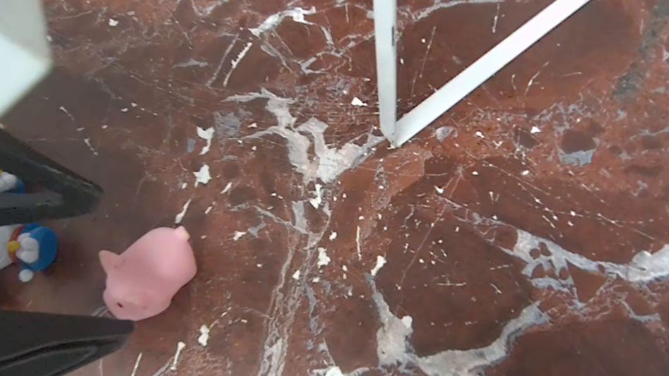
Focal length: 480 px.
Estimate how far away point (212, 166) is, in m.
0.267
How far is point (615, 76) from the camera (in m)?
0.267
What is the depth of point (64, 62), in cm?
30.3
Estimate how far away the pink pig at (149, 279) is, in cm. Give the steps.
Physical span ≈ 3.6 cm
Opposite edges: (139, 238), (158, 313)
Span in the image = √((158 − 139)² + (313 − 238)²) = 77 px
Distance = focal length × physical span / span in the image = 480 × 3.6 / 77 = 22.4 cm
